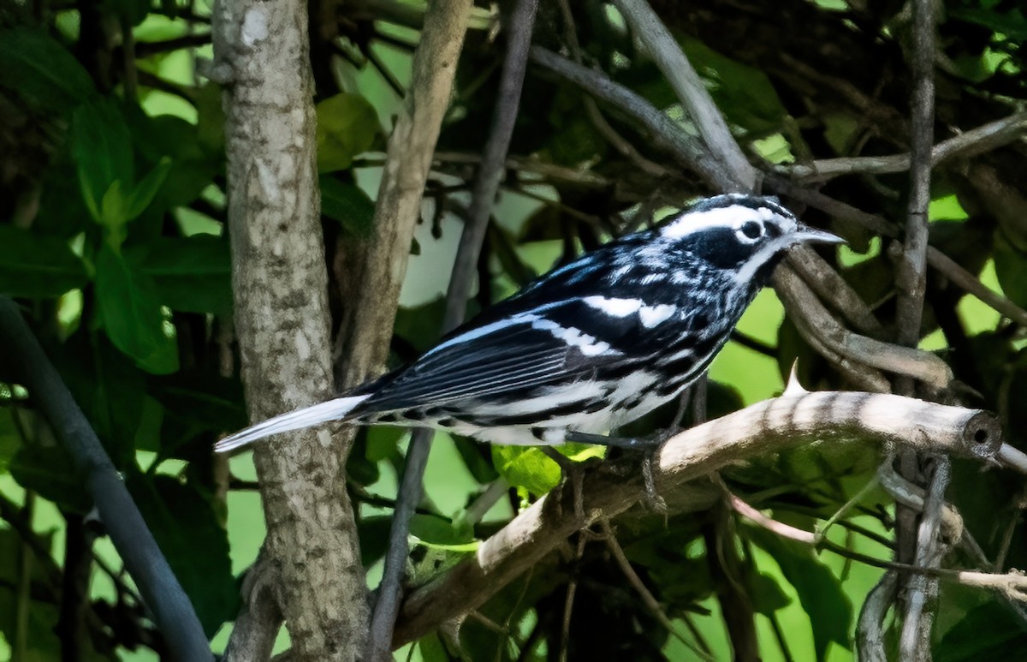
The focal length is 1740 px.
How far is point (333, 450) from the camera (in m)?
0.365
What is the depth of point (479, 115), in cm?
45.6
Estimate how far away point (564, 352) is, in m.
0.376
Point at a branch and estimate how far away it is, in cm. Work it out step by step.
Pixel: (692, 466)
Opposite edges: (405, 601), (984, 412)
Size in the image = sqrt((984 - 405)**2 + (601 - 412)**2) = 609 px
Physical size ~ 11.6 cm
Depth = focal length * physical size / size in the image = 1740 * 11.6 / 609 = 33.1 cm
